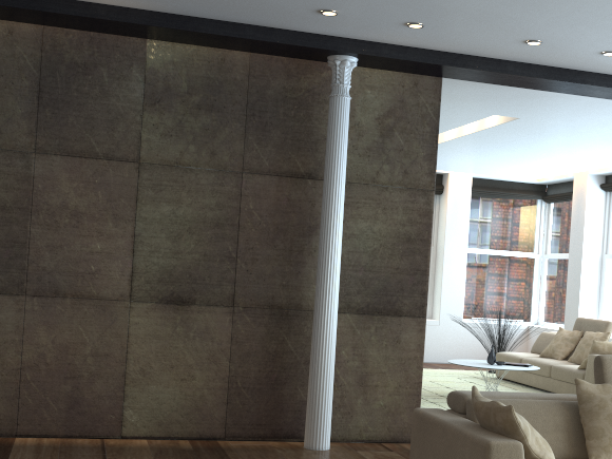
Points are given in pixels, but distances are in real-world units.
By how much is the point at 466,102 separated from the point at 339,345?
298 cm

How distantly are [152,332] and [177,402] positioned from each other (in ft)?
1.79

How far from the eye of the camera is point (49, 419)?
6.66 m

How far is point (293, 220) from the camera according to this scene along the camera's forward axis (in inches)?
280

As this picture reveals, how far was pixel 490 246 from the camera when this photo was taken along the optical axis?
15.2 m

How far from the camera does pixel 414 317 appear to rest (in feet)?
24.0

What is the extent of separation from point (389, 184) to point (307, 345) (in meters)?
1.41

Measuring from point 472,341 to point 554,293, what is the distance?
5.11ft

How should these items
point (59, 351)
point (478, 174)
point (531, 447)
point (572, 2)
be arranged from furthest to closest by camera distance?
point (478, 174) > point (59, 351) > point (572, 2) > point (531, 447)

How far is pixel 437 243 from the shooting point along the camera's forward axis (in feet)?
49.0

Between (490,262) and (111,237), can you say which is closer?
(111,237)

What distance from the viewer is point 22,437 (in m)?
6.63

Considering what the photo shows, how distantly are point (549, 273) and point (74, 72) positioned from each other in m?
10.2

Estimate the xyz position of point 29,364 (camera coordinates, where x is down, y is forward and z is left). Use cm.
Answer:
(95, 663, 195)

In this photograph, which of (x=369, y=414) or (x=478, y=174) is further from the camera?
(x=478, y=174)

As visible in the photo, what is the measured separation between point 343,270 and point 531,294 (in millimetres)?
8853

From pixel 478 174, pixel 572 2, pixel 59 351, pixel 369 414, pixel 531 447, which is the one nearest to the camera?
pixel 531 447

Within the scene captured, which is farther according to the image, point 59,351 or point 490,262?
point 490,262

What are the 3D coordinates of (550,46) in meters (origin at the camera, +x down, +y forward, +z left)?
(-1.29, 6.61, -1.73)

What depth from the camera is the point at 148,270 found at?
685 centimetres

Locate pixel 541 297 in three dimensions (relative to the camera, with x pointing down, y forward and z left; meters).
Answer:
(1.11, 15.25, -3.89)

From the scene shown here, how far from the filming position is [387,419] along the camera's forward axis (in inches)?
285

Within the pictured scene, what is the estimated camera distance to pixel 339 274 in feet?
22.7
